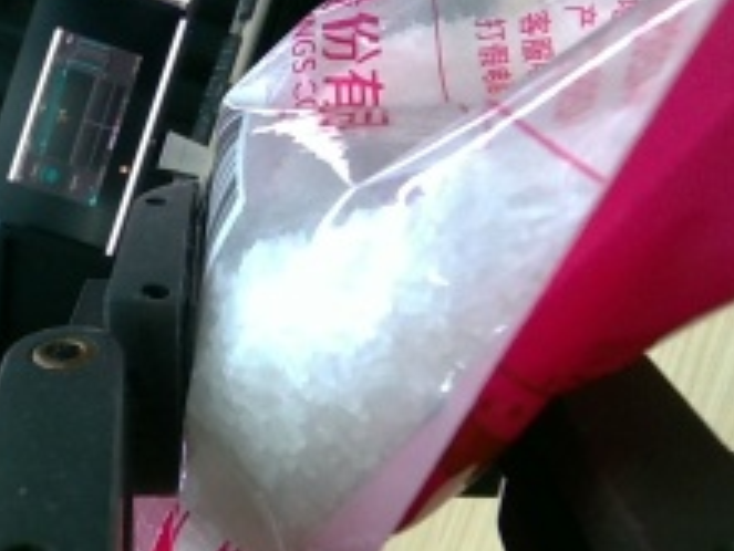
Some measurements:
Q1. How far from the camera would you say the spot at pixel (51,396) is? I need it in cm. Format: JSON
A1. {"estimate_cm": 6.5}

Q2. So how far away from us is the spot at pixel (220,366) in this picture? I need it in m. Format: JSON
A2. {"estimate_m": 0.077}

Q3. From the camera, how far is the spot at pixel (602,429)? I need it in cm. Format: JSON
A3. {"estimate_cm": 7.0}

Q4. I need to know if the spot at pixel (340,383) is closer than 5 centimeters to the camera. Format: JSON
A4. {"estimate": false}

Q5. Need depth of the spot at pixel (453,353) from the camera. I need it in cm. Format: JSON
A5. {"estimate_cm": 6.6}

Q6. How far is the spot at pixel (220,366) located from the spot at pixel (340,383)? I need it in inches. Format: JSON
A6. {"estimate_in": 0.6}

